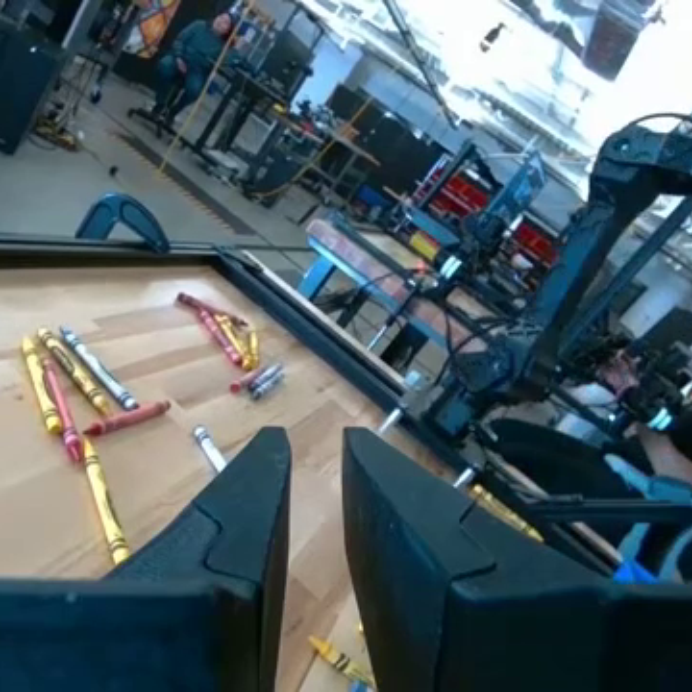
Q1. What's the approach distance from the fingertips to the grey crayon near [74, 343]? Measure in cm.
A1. 33.6 cm

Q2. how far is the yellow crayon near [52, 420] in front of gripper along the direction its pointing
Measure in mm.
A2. 244 mm

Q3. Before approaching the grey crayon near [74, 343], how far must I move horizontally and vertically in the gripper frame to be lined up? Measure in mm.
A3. Left by 151 mm and down by 95 mm

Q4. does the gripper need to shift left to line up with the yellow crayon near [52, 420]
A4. Yep

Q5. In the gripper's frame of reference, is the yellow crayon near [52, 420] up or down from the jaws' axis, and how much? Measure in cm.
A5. Down by 11.3 cm

